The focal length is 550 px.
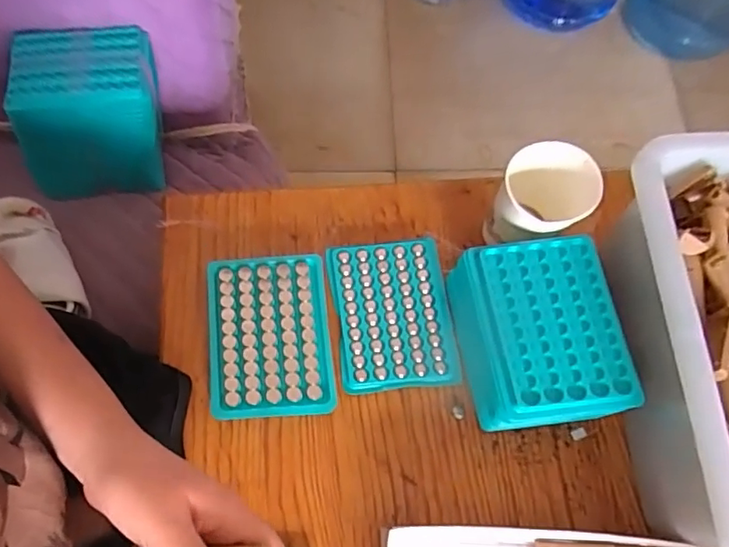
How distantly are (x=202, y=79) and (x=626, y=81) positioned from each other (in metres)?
1.207

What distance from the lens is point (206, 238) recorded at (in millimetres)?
478

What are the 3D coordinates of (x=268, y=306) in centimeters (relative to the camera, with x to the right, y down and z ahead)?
(-8.0, 2.8, 43.5)

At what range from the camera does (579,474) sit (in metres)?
0.434

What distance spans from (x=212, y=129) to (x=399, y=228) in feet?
0.927

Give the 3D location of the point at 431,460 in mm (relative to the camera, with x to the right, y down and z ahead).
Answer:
(49, 145, 421)

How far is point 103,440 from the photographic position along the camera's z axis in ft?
0.899

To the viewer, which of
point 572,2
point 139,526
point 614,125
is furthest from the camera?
point 614,125

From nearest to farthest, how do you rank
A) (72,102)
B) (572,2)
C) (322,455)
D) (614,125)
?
(322,455)
(72,102)
(572,2)
(614,125)

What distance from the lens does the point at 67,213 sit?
564mm

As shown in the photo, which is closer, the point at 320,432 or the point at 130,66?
the point at 320,432

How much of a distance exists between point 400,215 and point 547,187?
11.8 centimetres

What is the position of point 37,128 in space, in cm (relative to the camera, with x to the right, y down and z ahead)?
(-31.2, -13.7, 49.3)

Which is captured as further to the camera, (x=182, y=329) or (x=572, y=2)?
(x=572, y=2)

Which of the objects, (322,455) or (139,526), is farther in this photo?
(322,455)

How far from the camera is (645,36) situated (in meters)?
1.369

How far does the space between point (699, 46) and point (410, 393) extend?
4.227 ft

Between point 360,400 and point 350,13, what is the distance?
122.3cm

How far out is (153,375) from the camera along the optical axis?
0.403 metres

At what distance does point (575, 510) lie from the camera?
0.422 metres

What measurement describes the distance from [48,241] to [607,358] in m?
0.475

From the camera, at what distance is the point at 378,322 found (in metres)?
0.453

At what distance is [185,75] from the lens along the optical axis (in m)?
0.575
